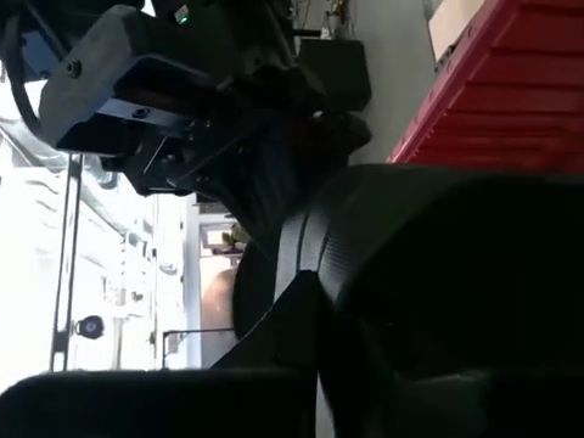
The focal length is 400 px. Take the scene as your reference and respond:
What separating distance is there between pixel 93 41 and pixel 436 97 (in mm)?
260

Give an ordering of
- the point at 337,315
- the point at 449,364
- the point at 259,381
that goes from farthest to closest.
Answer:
the point at 337,315
the point at 449,364
the point at 259,381

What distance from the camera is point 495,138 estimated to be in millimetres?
366

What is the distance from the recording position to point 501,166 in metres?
0.419

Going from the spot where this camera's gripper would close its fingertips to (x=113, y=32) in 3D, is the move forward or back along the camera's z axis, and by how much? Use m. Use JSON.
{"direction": "forward", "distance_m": 0.034}

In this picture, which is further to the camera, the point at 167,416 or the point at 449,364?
the point at 449,364

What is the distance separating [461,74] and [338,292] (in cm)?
26.3

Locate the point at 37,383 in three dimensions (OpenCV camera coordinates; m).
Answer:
(-0.022, 0.014, 0.034)

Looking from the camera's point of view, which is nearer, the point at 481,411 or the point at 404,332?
the point at 481,411

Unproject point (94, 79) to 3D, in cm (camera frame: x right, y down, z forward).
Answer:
(-7.5, -5.3, 15.0)

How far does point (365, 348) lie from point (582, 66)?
1.031 feet

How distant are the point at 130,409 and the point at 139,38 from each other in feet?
0.468

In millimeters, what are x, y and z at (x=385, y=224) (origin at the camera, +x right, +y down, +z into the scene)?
(21, 1, 88)

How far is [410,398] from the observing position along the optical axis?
5.2 cm

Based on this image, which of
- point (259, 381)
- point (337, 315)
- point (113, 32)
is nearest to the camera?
point (259, 381)

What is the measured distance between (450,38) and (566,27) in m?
0.456

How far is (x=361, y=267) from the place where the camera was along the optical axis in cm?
8.5

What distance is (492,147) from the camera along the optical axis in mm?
383

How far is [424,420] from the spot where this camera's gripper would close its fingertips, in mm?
61

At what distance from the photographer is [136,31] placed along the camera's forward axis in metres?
0.143

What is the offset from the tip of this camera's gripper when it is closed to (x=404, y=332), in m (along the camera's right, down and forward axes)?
(0.009, 0.000, -0.040)

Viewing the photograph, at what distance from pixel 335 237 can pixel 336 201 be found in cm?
1.3

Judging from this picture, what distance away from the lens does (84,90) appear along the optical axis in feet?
0.503

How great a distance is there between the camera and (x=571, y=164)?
0.417m

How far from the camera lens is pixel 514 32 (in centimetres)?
24.8
